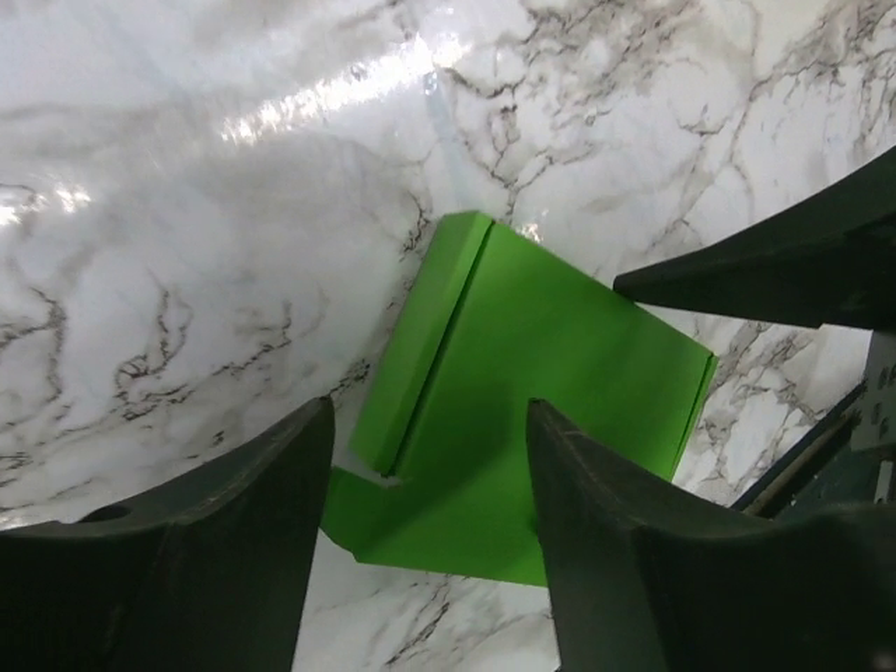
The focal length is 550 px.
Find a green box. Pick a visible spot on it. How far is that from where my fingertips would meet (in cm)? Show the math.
Where the fingertips would meet: pixel (428, 412), depth ≈ 14.9 cm
Green box: pixel (501, 328), depth ≈ 16.6 cm
Forward = object depth - fingertip depth = 16.6 - 14.9 = 1.7 cm
Right of the fingertips ≈ 2.1 cm
Down from the fingertips ≈ -2.3 cm
Total distance = √(forward² + right² + down²) = √(1.7² + 2.1² + (-2.3)²) = 3.5 cm
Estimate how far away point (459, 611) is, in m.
0.210
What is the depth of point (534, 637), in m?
0.234
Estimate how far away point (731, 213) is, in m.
0.254
